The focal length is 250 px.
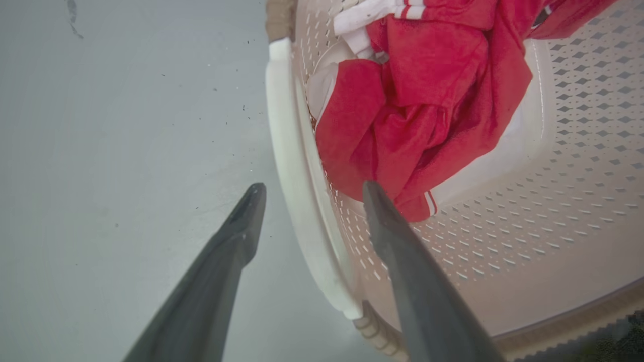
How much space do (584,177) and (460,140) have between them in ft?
0.523

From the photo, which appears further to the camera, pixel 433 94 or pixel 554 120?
pixel 554 120

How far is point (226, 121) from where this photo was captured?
260mm

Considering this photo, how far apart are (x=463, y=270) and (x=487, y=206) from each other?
103 millimetres

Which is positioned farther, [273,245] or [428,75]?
[273,245]

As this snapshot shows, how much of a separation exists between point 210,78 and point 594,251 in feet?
1.198

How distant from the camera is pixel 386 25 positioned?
19.3 cm

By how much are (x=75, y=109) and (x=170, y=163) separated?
0.113m

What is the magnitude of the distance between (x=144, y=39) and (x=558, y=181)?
17.91 inches

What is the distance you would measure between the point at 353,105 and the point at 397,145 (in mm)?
49

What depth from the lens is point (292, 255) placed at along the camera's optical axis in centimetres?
29.0

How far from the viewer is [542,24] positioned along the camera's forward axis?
20.1 centimetres

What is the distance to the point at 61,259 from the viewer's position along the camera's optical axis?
286 millimetres

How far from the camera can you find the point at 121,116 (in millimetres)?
254

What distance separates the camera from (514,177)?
0.281m

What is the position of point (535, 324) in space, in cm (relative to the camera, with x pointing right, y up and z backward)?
(12.8, -9.0, -13.9)

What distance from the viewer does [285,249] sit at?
28.8cm

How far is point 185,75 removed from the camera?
248mm

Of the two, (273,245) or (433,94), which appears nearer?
(433,94)

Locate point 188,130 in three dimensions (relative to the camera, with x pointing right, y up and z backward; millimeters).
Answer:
(-140, 46, -260)

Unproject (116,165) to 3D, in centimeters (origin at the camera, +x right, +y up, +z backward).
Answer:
(-22.4, 0.9, -26.5)
